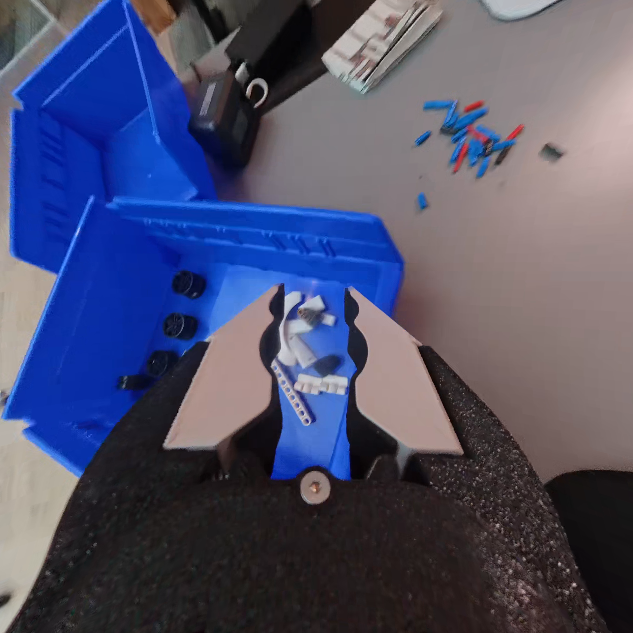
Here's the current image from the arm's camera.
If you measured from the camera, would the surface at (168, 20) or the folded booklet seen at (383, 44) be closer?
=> the folded booklet seen at (383, 44)
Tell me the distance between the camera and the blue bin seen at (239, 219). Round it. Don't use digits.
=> twenty centimetres
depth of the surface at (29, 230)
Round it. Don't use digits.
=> thirty-one centimetres
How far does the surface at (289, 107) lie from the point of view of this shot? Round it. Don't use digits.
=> thirty-three centimetres
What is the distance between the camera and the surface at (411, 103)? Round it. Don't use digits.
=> twenty-seven centimetres
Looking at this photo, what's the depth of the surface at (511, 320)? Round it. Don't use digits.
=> twenty-one centimetres
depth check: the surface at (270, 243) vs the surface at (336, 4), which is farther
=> the surface at (336, 4)
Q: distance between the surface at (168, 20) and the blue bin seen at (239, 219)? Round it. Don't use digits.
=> two hundred fifty-four centimetres
